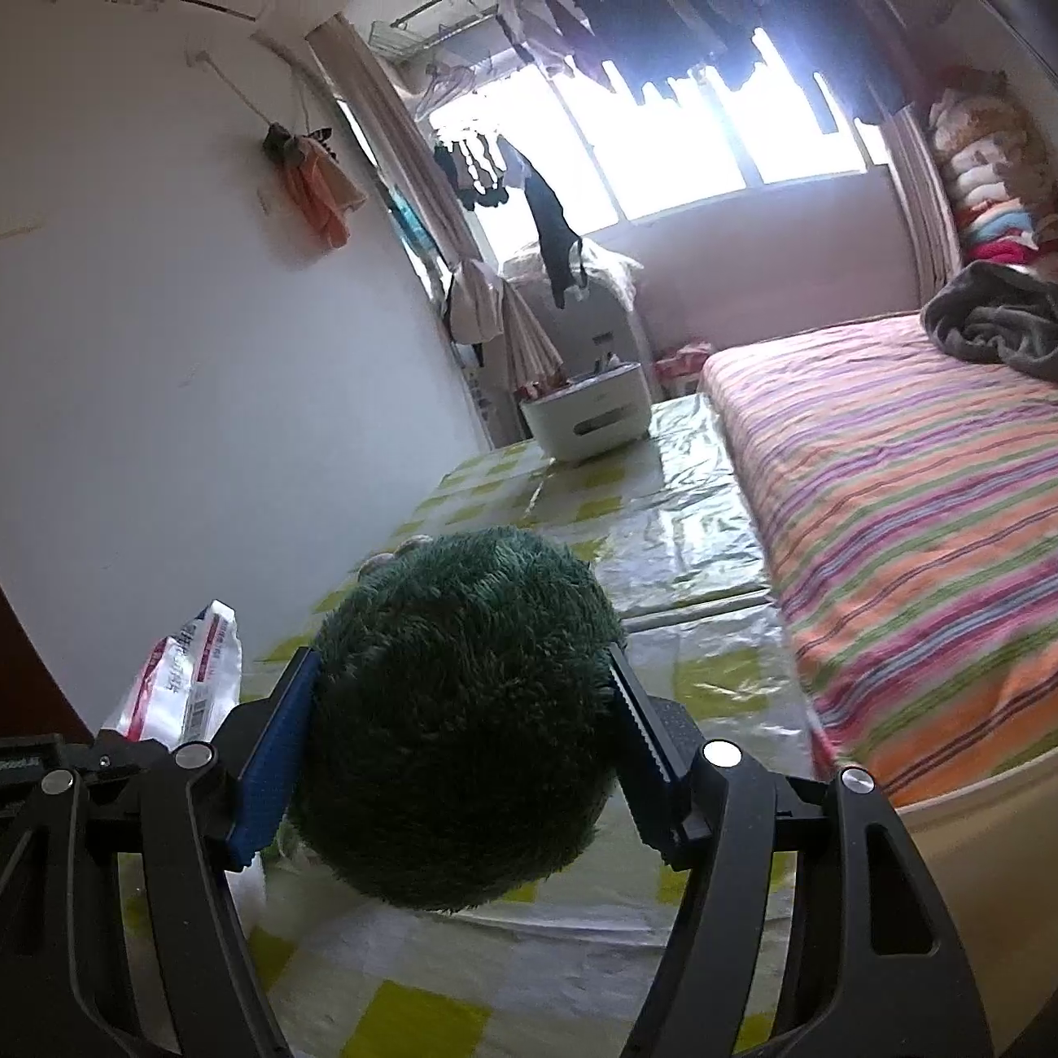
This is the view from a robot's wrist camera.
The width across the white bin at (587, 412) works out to 11.7 cm.
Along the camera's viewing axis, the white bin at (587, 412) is 74.3 cm out.
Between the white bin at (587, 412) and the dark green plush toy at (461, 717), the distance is 72.0 cm.
